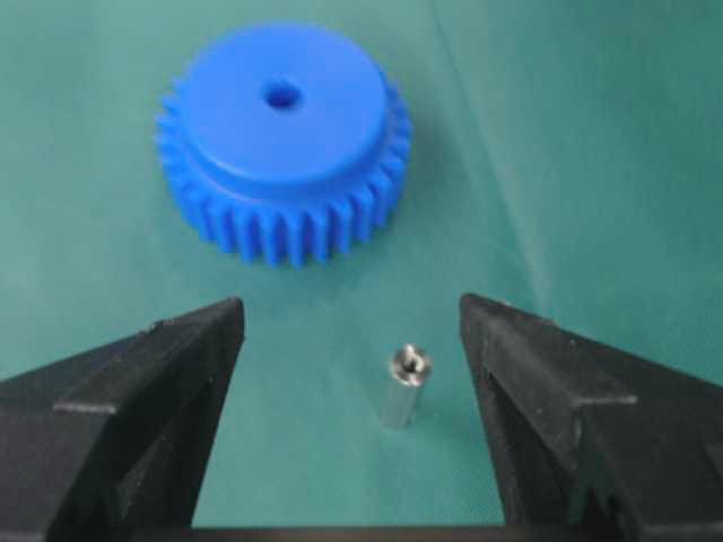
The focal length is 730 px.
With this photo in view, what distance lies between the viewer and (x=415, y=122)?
31.7cm

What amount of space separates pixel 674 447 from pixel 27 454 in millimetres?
68

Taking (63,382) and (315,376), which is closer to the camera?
(63,382)

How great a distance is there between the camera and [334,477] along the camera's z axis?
245mm

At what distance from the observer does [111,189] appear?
302mm

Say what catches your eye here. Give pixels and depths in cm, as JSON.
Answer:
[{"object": "gear", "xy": [281, 141], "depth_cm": 25.0}, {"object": "shaft", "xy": [402, 386], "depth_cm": 21.6}]

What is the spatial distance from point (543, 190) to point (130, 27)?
0.205 m

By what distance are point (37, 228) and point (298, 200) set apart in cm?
11.5

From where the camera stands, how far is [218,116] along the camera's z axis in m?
0.255

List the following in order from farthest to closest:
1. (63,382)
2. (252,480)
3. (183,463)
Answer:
(252,480)
(183,463)
(63,382)

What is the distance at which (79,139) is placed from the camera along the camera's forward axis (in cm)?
31.5

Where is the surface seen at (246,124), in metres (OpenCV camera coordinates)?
(-0.038, -0.054, 0.253)

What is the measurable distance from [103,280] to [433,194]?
0.134 metres

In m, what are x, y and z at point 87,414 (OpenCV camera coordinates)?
(-0.030, 0.015, 0.083)

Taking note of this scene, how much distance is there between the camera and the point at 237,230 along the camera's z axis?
266 mm

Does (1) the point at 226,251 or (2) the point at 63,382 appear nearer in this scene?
(2) the point at 63,382

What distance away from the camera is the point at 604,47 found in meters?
0.339

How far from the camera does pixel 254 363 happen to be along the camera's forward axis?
26.4 cm
